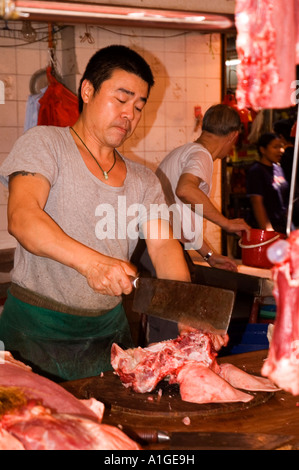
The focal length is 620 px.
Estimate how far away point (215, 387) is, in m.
2.475
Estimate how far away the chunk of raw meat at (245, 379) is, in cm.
264.8
